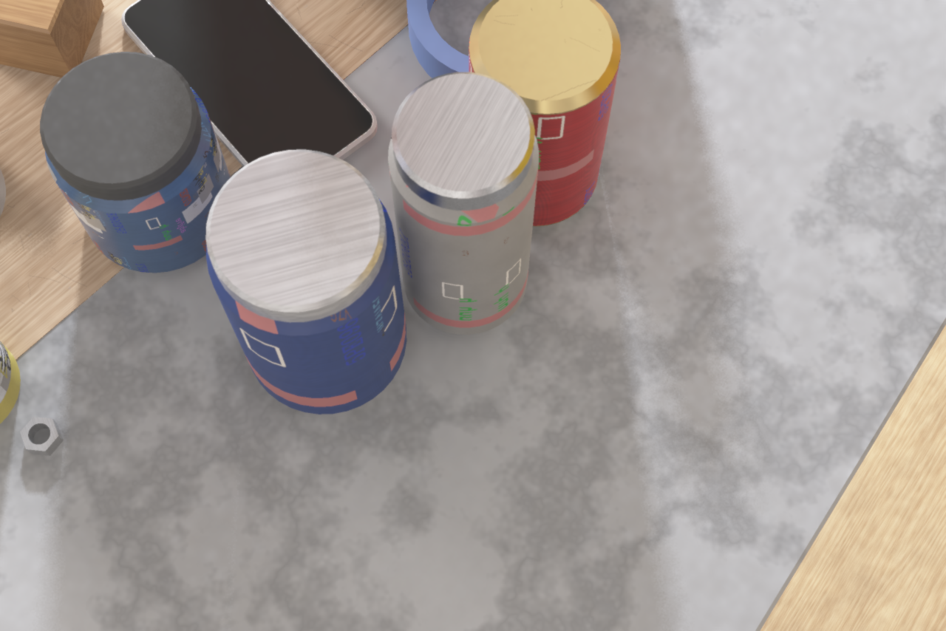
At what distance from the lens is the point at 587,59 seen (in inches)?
23.27

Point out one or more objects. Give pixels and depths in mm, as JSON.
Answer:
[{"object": "can", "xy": [555, 88], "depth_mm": 586}]

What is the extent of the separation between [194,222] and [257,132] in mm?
78

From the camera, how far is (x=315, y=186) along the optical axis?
1.825 feet

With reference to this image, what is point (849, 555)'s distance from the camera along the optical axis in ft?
5.117

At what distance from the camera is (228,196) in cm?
55.5

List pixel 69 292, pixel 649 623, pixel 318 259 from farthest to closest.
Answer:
1. pixel 69 292
2. pixel 649 623
3. pixel 318 259

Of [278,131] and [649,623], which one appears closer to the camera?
[649,623]

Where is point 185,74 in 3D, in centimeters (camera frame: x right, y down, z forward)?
(-15.0, -12.6, 71.9)

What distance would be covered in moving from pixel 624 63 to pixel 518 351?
17.3 centimetres

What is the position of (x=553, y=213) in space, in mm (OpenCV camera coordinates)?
(40, -51, 680)

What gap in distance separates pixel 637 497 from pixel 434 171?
0.201m

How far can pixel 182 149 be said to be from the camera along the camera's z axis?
60.7 centimetres

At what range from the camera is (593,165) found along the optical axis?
657 millimetres

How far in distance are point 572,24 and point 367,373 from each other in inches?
7.05

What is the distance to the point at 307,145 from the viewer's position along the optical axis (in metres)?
0.704

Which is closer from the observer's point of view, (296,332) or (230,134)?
(296,332)

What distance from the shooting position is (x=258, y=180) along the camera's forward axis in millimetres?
557
